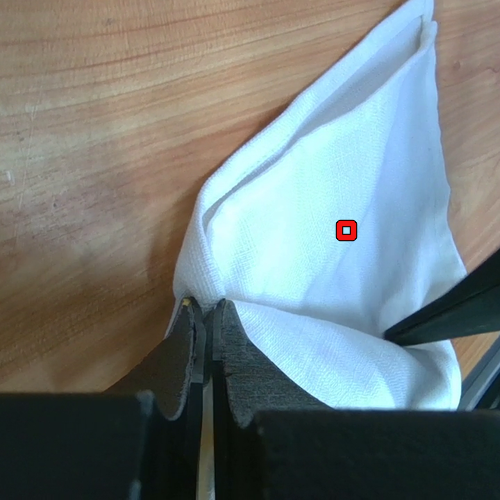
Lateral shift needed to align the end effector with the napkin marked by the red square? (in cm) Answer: right 6.1
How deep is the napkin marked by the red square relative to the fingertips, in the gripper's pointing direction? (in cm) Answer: 6.0
